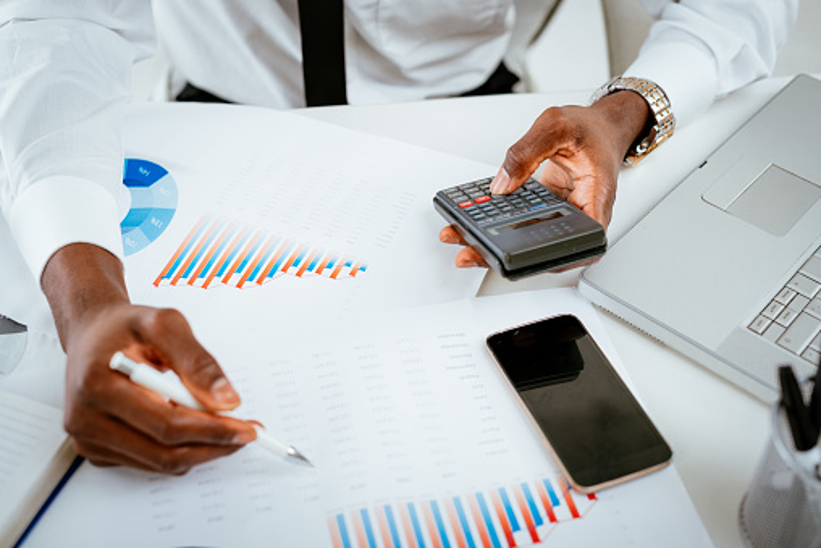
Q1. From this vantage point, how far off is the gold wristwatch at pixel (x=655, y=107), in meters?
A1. 0.775 m

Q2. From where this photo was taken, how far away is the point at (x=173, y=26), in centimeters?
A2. 90.4 cm

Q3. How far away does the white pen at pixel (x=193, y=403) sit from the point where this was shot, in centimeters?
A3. 55.8 cm

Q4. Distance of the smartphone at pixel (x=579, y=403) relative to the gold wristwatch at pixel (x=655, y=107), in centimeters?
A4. 28.9 cm

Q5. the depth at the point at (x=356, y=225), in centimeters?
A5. 71.2 cm

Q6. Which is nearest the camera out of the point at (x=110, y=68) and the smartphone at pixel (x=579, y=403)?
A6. the smartphone at pixel (x=579, y=403)

